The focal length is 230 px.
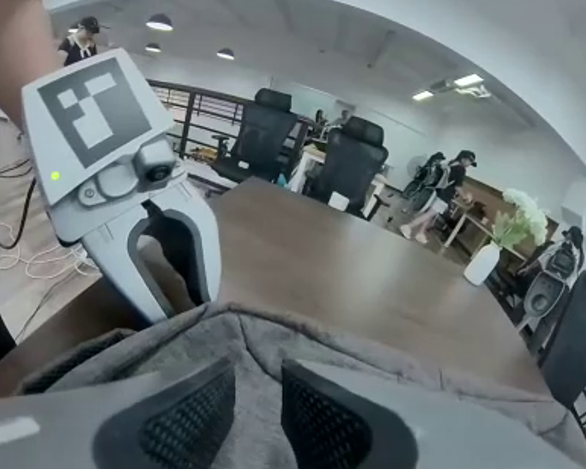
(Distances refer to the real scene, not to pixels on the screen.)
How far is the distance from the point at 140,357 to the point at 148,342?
0.011m

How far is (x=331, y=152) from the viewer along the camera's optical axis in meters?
1.854

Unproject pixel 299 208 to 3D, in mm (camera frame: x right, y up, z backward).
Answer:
(18, 65, -573)

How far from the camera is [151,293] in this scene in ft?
0.446

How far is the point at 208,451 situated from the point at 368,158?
1989mm

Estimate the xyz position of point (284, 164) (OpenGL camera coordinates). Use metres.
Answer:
(-0.067, 0.632, -2.035)

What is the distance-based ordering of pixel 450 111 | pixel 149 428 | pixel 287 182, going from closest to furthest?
pixel 149 428 < pixel 287 182 < pixel 450 111

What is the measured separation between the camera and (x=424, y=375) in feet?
0.566

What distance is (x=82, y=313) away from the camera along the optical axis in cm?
14.8

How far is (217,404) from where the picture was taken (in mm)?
84

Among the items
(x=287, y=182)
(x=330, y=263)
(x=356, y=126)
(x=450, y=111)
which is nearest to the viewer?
(x=330, y=263)

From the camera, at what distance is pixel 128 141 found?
0.111m

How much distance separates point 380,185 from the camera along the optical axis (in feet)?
6.524

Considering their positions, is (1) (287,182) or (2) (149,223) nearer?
(2) (149,223)

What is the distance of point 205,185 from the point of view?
234.0 cm

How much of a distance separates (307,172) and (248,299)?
1.881 m

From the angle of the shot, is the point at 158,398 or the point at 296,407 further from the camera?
the point at 296,407

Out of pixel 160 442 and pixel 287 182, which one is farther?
pixel 287 182

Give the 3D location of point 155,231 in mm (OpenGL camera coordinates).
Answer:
(-118, 4, -176)

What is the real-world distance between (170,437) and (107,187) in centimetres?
14.0

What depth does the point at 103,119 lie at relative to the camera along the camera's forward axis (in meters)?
0.098

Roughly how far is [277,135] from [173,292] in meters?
1.969

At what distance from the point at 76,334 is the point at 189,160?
285.1cm
